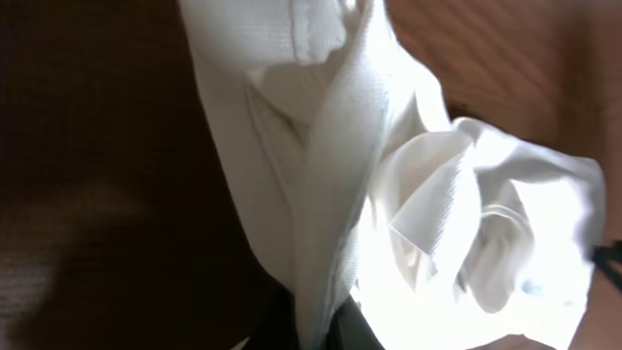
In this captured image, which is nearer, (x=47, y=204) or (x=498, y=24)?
(x=47, y=204)

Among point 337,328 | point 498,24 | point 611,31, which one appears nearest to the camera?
point 337,328

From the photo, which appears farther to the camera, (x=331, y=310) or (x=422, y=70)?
(x=422, y=70)

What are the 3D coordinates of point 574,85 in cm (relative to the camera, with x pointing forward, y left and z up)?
(34.1, -27.1, 9.2)

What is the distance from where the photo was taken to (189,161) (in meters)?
0.126

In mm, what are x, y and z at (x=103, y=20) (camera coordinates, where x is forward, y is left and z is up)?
(105, 65, 48)

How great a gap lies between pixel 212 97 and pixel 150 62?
0.023m

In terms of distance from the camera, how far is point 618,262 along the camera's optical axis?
275 mm

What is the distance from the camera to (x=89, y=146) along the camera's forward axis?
0.352ft

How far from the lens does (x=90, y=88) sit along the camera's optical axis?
4.14 inches

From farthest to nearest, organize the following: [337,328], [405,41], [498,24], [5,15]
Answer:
[498,24]
[405,41]
[5,15]
[337,328]

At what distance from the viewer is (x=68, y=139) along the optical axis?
0.104 meters

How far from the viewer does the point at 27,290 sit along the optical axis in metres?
0.103

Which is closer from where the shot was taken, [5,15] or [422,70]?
[5,15]

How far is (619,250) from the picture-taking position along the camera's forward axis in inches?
10.89

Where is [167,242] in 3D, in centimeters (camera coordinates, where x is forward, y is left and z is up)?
(12.6, 5.4, -2.5)

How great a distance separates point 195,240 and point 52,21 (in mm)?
84

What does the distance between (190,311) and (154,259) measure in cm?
2.7

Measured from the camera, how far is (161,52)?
11.5 cm

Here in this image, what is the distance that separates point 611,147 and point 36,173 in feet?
1.965

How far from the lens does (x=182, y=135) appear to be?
124 mm

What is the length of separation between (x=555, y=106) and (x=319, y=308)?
348mm
